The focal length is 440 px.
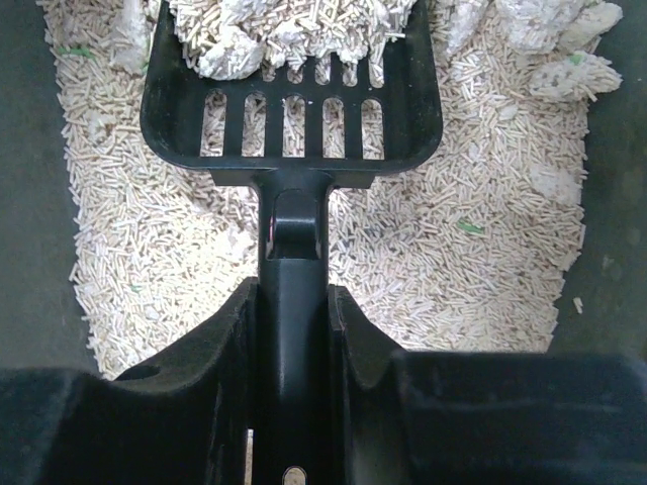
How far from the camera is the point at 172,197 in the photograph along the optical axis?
0.189m

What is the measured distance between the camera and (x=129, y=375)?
78 mm

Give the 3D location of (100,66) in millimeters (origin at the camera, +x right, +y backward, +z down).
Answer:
(-90, -174, -71)

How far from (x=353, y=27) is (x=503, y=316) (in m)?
0.153

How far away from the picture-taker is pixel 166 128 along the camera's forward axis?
15.5 cm

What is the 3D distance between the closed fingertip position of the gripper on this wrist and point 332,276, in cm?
5.9

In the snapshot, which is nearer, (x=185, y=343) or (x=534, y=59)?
(x=185, y=343)

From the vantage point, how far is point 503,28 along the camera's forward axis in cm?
17.6

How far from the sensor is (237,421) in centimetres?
10.2

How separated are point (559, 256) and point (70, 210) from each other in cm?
22.6

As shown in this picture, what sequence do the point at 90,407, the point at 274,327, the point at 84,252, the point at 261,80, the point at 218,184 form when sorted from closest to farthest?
the point at 90,407 → the point at 274,327 → the point at 218,184 → the point at 261,80 → the point at 84,252

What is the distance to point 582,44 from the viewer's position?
180 millimetres

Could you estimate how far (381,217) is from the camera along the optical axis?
20.1 cm

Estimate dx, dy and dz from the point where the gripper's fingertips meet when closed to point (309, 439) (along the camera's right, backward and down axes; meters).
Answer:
(0.004, 0.040, 0.031)

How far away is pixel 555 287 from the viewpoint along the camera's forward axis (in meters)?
0.219

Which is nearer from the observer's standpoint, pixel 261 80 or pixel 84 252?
pixel 261 80

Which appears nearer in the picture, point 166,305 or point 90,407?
point 90,407

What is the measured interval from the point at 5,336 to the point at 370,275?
14.3 centimetres

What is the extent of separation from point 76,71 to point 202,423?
0.161 meters

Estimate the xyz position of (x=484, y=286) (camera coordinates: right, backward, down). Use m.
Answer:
(0.078, -0.213, 0.021)

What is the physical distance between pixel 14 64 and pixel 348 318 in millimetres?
146

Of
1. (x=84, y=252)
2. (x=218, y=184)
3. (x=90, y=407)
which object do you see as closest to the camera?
(x=90, y=407)

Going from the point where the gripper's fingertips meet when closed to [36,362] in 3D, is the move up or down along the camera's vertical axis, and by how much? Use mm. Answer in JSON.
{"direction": "down", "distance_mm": 27}

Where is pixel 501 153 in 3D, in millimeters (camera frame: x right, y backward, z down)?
(80, -196, -40)

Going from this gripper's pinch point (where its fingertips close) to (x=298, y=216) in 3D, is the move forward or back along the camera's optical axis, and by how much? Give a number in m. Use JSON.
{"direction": "back", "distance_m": 0.020}

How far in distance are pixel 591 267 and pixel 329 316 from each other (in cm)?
14.7

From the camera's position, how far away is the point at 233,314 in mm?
115
